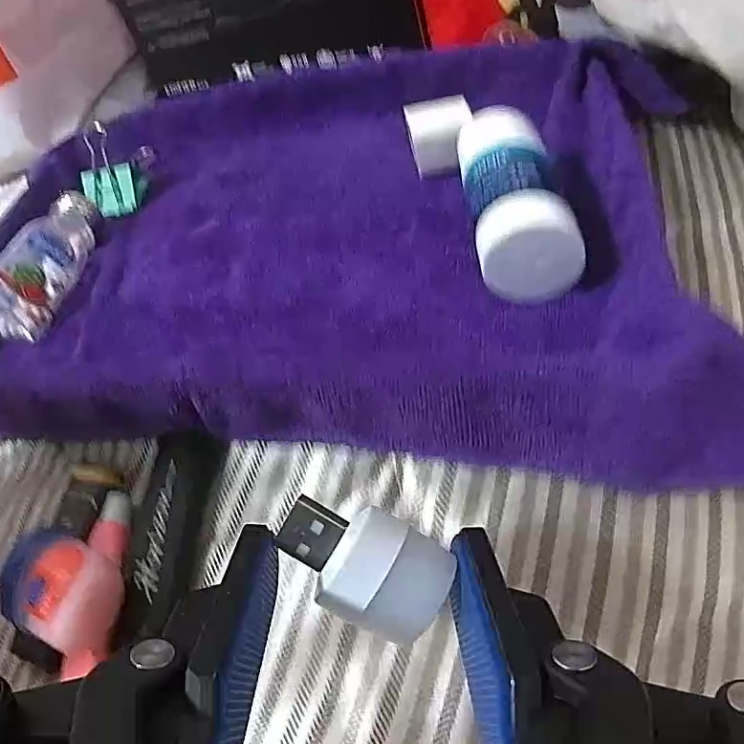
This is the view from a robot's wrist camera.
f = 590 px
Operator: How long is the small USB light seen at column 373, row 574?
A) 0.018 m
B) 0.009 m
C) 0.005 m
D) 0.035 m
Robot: D)
